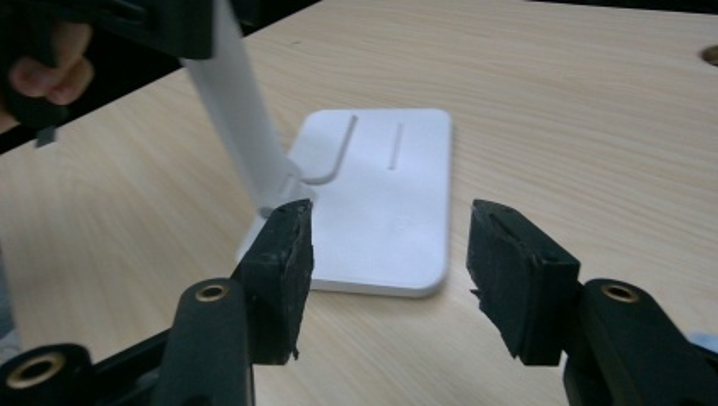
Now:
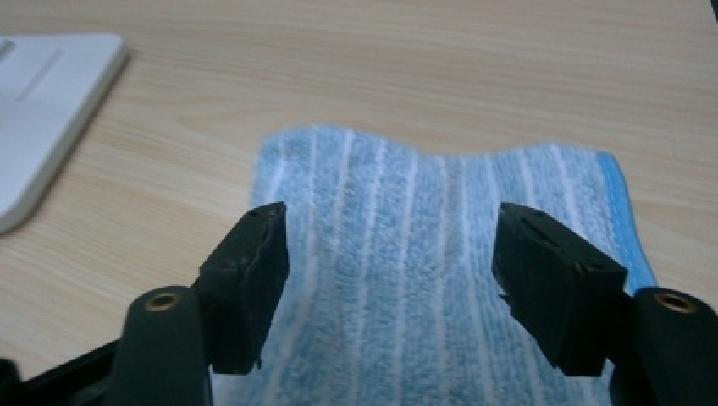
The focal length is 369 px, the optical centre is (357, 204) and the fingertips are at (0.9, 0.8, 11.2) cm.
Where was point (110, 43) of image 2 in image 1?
[445, 119]
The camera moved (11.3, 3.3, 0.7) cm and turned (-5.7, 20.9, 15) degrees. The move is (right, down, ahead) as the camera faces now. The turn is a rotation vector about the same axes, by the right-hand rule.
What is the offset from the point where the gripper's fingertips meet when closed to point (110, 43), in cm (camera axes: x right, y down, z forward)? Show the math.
Same point in image 1: (445, 119)
Lens distortion: small
Without the rotation = (445, 119) rotated by (5.7, -20.9, -15) degrees = (280, 78)
Parallax in x = 280 − 110 = 170 px
Pixels from centre = 280 − 357 = -77 px
Depth = (focal length × move right − pixels from centre × move ahead) / parallax = (369 × 11.3 − (-77) × 0.7) / 170 = (4169.7 − (-53.9)) / 170 = 4223.6 / 170 = 24.8 cm
Right of the camera ≈ -16.8 cm
Down from the camera ≈ -11.0 cm
From the fingertips = (right, down, depth) − fingertips = (-16.8, -11.0, 24.8) − (0.9, 0.8, 11.2) = (-17.7, -11.8, 13.6) cm
Is that point where the fingertips would close? no
